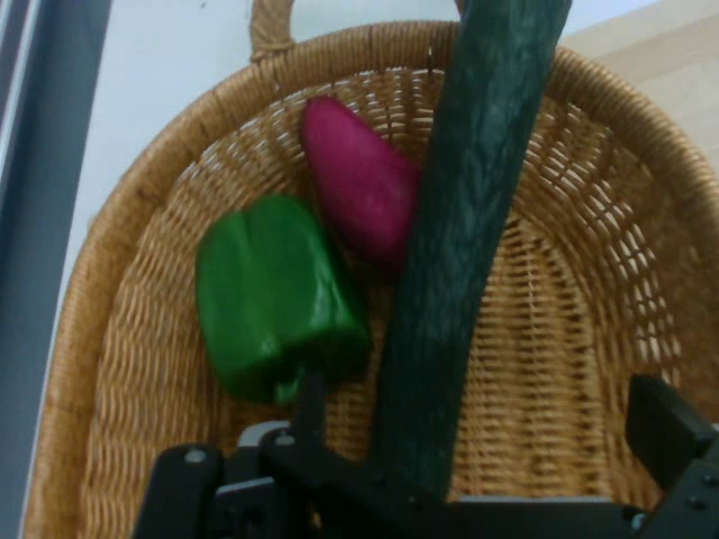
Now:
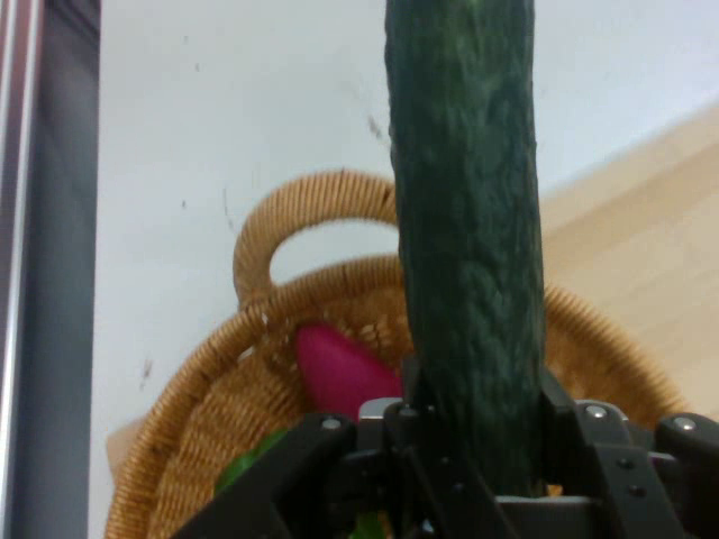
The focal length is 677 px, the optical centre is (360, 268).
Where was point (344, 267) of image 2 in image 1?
[371, 29]
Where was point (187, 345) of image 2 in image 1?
hidden
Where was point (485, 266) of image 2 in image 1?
moved
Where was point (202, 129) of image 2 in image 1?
out of view
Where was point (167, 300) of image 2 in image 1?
[172, 91]
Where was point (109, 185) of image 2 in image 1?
out of view
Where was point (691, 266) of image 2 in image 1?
out of view
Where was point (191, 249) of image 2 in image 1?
[204, 43]
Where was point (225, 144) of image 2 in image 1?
out of view
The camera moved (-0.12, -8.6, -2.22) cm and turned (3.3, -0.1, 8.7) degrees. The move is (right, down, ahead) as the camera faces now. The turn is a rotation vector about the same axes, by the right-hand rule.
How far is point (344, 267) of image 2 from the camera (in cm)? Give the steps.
Same point in image 1: (371, 29)
Lens distortion: small
With the camera's turn undone = (371, 29) rotated by (-3.3, 0.1, -8.7) degrees = (339, 73)
Disparity in y = 73 - 267 = -194 px
Pixels from centre = 73 - 268 = -195 px
Depth = (focal length * move down - pixels from centre * move ahead) / disparity = (677 * (-8.6) - (-195) * (-2.22)) / (-194) = (-5822.2 - 432.9) / (-194) = -6255.1 / (-194) = 32.2 cm
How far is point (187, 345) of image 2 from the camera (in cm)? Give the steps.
Same point in image 1: hidden, so can't triangulate
Estimated depth ≈ 42.4 cm
